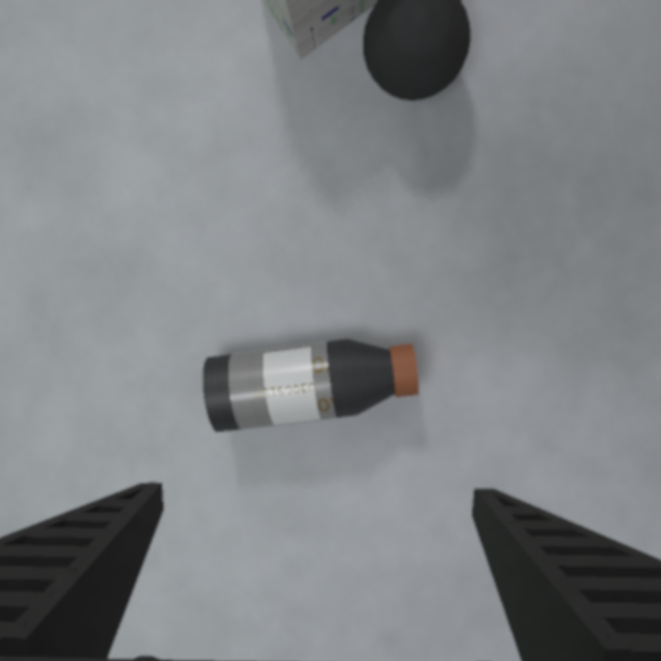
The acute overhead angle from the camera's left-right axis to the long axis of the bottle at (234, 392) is 8°.
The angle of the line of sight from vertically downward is 4°.
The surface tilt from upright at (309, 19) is 0°.
